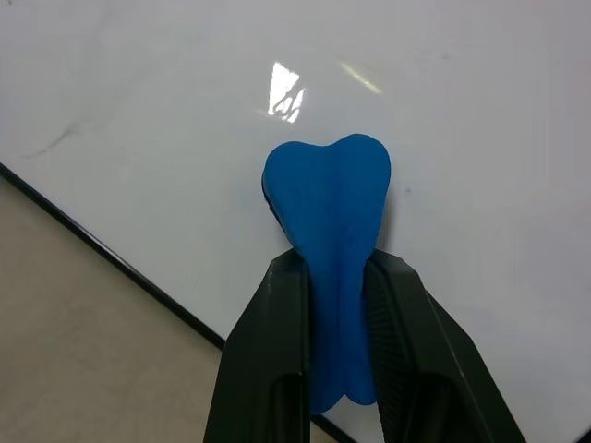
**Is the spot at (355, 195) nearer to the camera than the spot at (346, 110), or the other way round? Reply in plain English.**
The spot at (355, 195) is closest.

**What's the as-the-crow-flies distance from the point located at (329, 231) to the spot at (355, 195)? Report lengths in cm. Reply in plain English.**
Roughly 1.2 centimeters.

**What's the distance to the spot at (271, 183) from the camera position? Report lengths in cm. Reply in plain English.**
Maybe 9.5 centimeters.

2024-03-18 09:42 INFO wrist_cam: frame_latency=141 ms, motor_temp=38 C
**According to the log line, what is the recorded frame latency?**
The recorded frame latency is 141 ms.

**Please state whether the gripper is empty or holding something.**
Holding something

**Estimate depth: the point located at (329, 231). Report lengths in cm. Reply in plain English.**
Its depth is about 9.1 centimeters.

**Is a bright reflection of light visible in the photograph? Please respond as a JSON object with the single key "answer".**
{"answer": "yes"}

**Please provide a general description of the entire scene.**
A black two-fingered gripper is holding a blue, bone-shaped object over a glossy white surface. The white surface has a dark edge and shows a bright reflection of light, and a beige area is visible beyond the edge at the lower left.

